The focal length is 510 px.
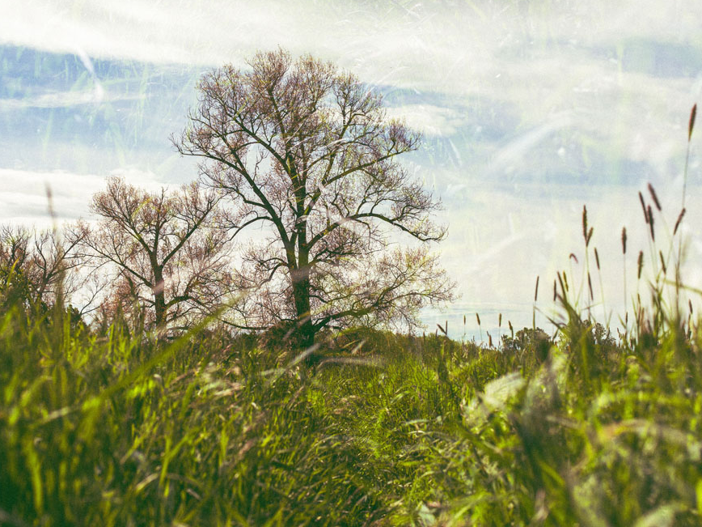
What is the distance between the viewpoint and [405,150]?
2016 centimetres

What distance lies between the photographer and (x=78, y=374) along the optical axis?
2.30 m

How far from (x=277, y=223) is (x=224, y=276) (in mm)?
2860

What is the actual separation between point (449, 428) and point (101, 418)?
2631mm

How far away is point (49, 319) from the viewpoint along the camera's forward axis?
3281 millimetres

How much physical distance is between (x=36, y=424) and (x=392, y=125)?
64.9 ft

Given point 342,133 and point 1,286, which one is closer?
point 1,286

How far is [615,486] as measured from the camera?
5.40ft

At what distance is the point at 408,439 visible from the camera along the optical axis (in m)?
5.08

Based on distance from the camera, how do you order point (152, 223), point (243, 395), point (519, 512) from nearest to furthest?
point (519, 512)
point (243, 395)
point (152, 223)

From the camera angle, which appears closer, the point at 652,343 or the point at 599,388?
the point at 599,388

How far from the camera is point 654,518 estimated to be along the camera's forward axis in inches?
47.1

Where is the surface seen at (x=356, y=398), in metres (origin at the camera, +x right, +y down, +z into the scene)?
(0.06, 1.49, 5.59)

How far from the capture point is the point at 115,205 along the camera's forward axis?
972 inches

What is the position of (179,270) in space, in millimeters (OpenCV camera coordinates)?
(-7554, 319, 22419)

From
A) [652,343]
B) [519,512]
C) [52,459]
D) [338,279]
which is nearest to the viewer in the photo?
[52,459]

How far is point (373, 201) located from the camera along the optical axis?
20.2 metres

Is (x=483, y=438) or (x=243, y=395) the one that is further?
(x=243, y=395)

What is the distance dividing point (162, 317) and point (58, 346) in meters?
6.07

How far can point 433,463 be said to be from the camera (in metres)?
3.06

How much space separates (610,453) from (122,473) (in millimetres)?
1817

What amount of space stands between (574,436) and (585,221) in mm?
1297

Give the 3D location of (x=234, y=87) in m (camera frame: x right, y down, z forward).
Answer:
(-4.57, -6.86, 19.87)
